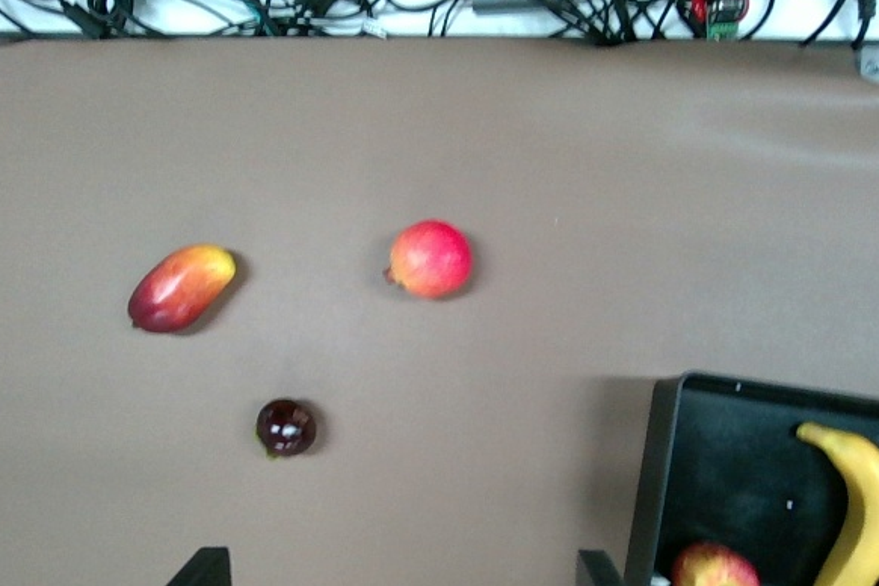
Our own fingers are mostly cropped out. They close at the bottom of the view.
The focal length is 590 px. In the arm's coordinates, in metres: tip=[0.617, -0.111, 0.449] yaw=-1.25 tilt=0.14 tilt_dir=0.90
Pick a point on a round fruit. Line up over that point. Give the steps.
Round fruit: pixel (286, 423)
Going straight down, the gripper lands at: (465, 430)
Error right in the picture ≈ -0.176 m
Error up in the picture ≈ 0.013 m
Picture right, in the arm's axes = (cos(yaw), sin(yaw)) = (cos(-1.25), sin(-1.25)) = (0.315, -0.949)
Picture up, in the arm's axes = (-sin(yaw), cos(yaw)) = (0.949, 0.315)
Move = error right · picture right + error up · picture up = -0.176 · (0.315, -0.949) + 0.013 · (0.949, 0.315) = (-0.043, 0.171) m
Target = tip + move = (0.617, -0.111) + (-0.043, 0.171) = (0.574, 0.060) m
Distance to move = √((-0.043)² + 0.171²) = 0.176 m
Lined up already (within 0.02 m)? 0.176 ≥ 0.02, so no
